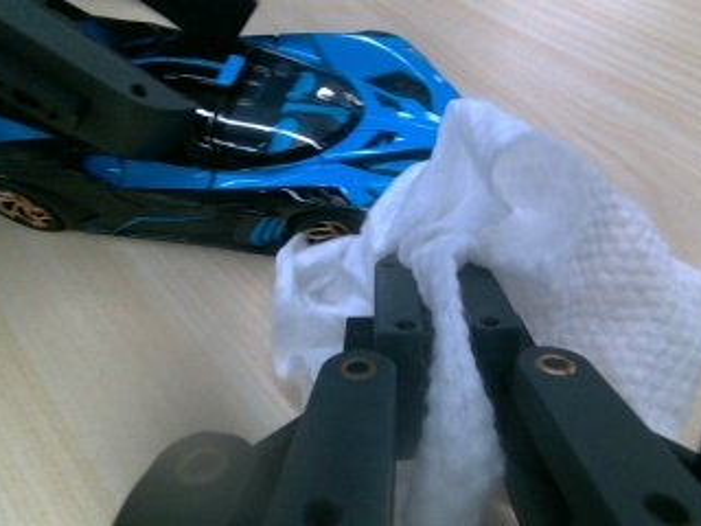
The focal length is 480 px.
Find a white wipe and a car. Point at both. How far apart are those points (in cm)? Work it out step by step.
White wipe: pixel (507, 207), depth ≈ 8.5 cm
Car: pixel (323, 104), depth ≈ 12.4 cm
Difference in the image plane ≈ 4.9 cm
Depth difference = 12.4 - 8.5 = 3.9 cm
Straight-line distance = sqrt(difference in the image plane^2 + depth difference^2) = sqrt(4.9^2 + 3.9^2) = 6.3 cm
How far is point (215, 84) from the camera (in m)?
0.115
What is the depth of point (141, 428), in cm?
10.8
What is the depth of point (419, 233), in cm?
9.1
